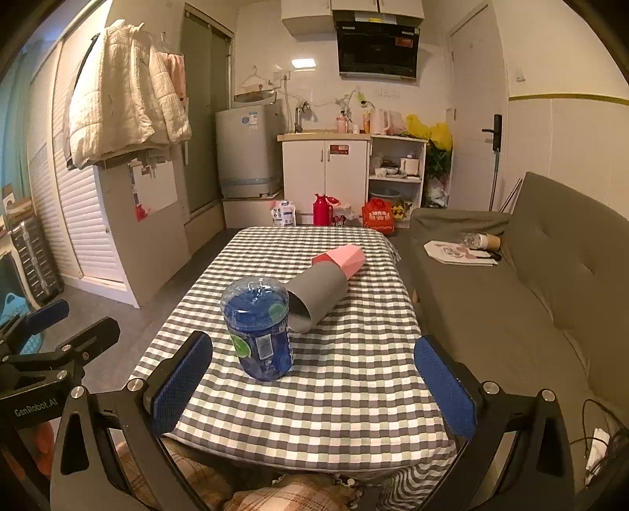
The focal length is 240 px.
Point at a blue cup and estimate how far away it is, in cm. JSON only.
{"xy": [258, 326], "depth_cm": 22.2}
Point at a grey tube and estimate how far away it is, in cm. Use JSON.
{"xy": [319, 293], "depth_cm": 31.9}
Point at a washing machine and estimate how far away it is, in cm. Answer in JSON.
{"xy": [248, 153], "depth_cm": 177.6}
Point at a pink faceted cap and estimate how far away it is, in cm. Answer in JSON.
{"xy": [342, 258], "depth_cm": 40.2}
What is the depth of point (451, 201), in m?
1.931
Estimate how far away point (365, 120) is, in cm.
183.4
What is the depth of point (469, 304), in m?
0.664
